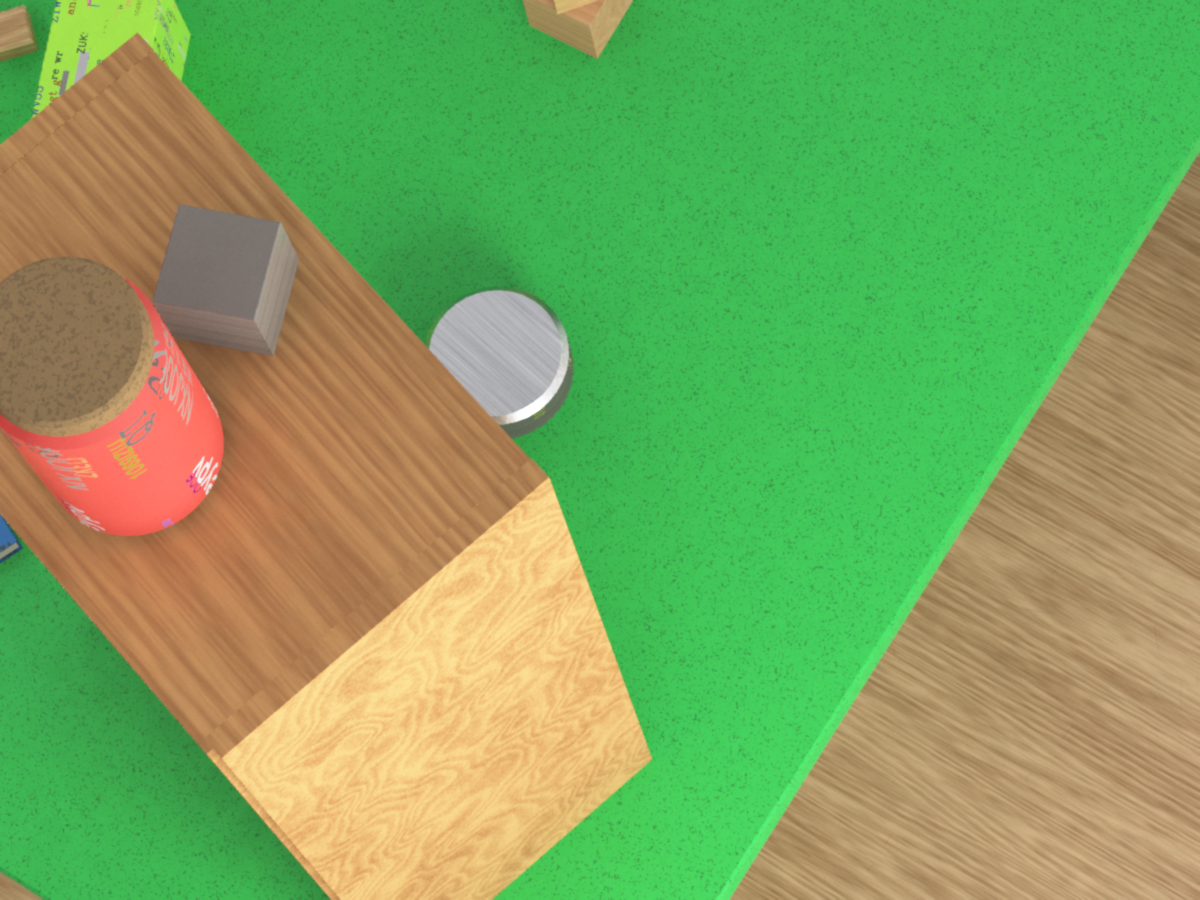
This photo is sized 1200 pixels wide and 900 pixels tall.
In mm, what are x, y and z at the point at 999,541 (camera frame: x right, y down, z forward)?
(328, 75, 3051)

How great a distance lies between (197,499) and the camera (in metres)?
1.595

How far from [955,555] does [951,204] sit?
35.73 inches

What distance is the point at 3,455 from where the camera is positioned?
162.2 cm

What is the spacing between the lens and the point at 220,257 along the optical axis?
1.591m

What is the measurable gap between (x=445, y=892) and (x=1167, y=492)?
120.8 centimetres

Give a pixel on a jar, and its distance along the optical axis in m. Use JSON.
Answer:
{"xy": [103, 398], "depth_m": 1.468}

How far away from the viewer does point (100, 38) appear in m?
2.182

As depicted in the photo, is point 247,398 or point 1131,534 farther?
point 1131,534

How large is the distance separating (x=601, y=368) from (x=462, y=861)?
33.9cm

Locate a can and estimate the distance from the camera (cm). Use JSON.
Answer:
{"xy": [506, 355], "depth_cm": 213.8}

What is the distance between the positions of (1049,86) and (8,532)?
66.4 centimetres

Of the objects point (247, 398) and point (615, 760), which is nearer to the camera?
point (247, 398)

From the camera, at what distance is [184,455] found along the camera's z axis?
1552 mm

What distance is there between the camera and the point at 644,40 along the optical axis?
2229mm

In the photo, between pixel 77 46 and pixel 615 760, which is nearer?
pixel 615 760

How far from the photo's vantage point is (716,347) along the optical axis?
216.4 cm

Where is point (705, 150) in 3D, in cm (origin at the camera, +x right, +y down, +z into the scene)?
(6.3, -17.8, 220.3)

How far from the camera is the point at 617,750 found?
6.638ft
